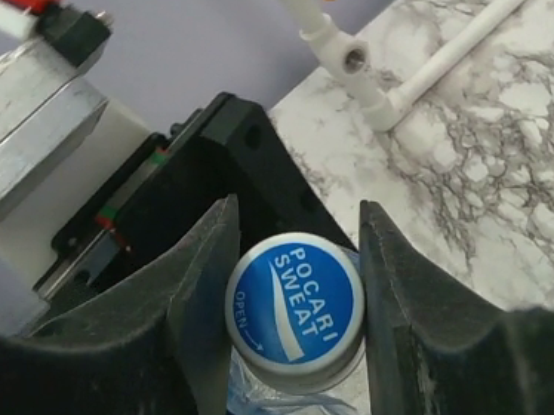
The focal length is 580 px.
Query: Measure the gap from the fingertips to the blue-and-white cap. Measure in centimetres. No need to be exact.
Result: approx. 3cm
